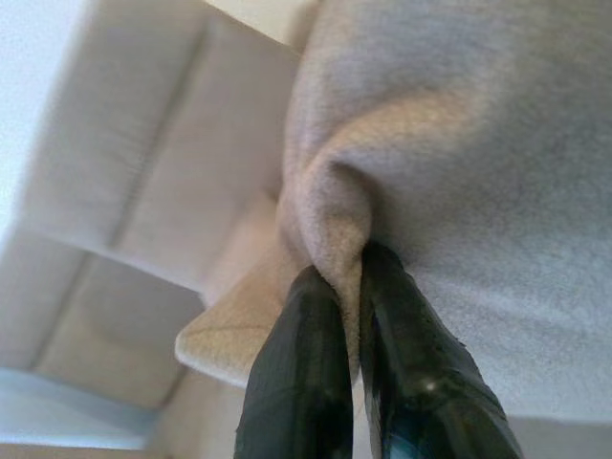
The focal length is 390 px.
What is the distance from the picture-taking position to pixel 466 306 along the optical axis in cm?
9.3

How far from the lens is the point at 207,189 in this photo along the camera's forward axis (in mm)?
893

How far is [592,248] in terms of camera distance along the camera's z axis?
0.234 ft

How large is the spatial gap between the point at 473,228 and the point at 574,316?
3.3 cm

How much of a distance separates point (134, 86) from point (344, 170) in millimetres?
902

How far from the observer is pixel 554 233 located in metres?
0.072

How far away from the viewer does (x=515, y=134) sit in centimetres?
6.5

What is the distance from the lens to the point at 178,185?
88.6 cm

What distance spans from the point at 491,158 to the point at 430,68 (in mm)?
19

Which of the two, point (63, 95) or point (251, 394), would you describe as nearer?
point (251, 394)

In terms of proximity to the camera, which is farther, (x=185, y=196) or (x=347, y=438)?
(x=185, y=196)

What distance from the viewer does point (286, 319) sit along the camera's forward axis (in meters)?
0.070

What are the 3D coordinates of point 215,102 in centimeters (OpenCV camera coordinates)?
(-20.2, -29.3, 86.9)

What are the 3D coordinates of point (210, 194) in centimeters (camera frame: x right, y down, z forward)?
(-21.9, -8.8, 89.6)

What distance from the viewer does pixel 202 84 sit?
86.1 centimetres

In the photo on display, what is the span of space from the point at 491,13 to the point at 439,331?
5.3cm

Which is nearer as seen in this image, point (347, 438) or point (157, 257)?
point (347, 438)

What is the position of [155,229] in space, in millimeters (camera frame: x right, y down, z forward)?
(-348, -9, 899)

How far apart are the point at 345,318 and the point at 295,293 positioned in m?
0.011

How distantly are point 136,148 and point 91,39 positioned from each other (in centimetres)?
24.4

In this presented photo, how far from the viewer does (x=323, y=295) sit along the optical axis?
0.073 metres
